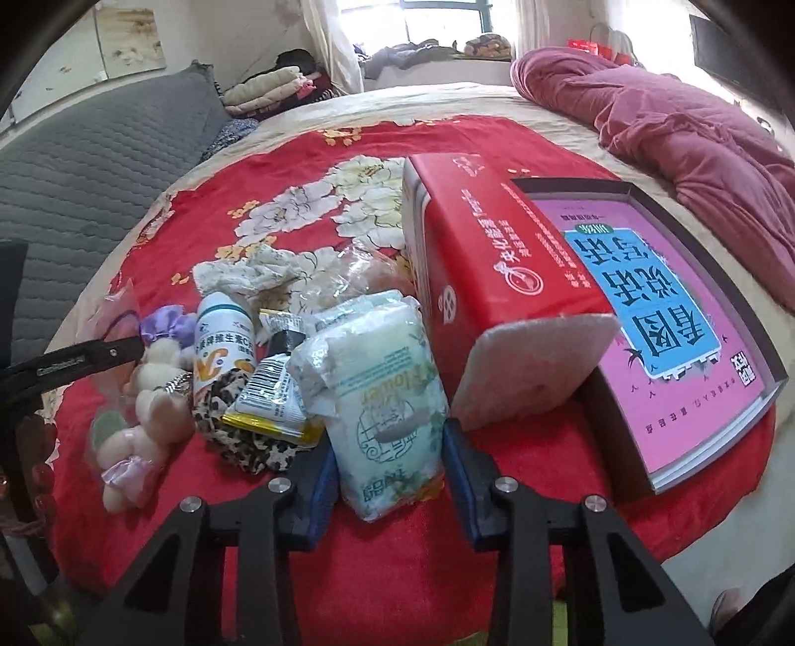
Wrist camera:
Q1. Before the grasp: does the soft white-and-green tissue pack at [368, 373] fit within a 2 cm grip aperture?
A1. No.

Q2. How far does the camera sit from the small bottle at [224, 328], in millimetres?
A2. 187 mm.

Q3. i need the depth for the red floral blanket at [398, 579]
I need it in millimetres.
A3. 103 mm.

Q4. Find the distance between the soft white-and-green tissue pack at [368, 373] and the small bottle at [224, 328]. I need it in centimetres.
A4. 13.4 cm.

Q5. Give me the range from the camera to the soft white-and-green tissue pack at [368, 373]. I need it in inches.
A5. 4.3 in.

